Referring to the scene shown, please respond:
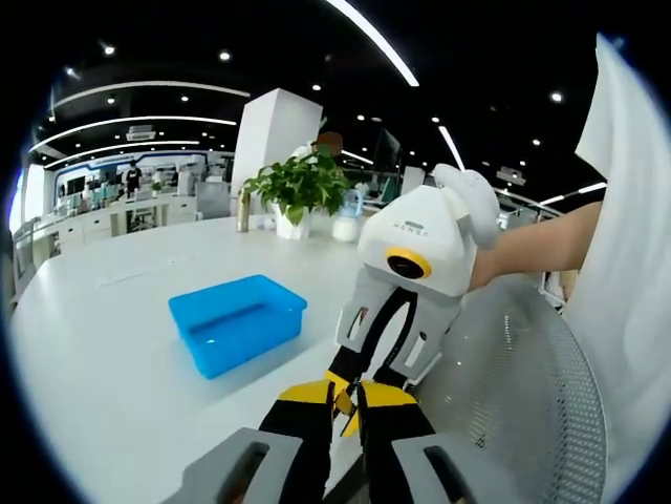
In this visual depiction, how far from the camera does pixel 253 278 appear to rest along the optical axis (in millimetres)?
339

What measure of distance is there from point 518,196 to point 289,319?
575.8 centimetres

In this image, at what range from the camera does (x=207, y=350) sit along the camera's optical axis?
0.183 m

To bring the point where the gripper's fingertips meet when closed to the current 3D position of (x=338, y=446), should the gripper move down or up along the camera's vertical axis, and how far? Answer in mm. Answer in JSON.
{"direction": "down", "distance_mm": 101}

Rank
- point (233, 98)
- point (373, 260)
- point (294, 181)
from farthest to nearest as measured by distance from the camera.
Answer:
point (233, 98)
point (294, 181)
point (373, 260)

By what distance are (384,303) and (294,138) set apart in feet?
10.769

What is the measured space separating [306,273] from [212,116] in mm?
4666

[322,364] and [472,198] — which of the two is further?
[322,364]

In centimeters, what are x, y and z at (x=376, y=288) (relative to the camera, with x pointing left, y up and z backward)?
(-2.2, -1.2, -17.1)

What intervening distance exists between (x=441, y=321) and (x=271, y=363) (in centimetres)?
20.4

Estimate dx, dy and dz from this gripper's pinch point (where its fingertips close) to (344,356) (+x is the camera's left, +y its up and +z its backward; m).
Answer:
(0.007, -0.006, -0.046)

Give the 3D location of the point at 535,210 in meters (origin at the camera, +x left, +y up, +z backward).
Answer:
(-4.398, 1.471, -3.703)

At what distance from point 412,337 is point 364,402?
0.250 feet

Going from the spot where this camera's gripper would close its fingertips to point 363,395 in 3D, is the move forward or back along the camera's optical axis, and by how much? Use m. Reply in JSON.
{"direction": "back", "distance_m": 0.021}

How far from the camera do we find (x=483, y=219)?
107mm

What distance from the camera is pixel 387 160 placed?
181.8 centimetres

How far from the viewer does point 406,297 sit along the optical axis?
173 millimetres

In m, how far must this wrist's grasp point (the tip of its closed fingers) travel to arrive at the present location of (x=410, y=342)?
0.055

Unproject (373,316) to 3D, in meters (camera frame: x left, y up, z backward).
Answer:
(-0.019, -0.033, -0.166)

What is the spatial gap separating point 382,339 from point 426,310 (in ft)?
0.621

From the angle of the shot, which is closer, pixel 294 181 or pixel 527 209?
pixel 294 181

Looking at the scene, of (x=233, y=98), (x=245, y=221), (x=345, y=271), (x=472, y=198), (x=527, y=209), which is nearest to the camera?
(x=472, y=198)

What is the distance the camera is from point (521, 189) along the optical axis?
3755 mm

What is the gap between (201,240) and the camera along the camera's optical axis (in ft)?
2.119

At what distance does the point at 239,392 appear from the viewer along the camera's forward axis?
193 millimetres

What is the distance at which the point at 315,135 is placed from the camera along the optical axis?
2.908 meters
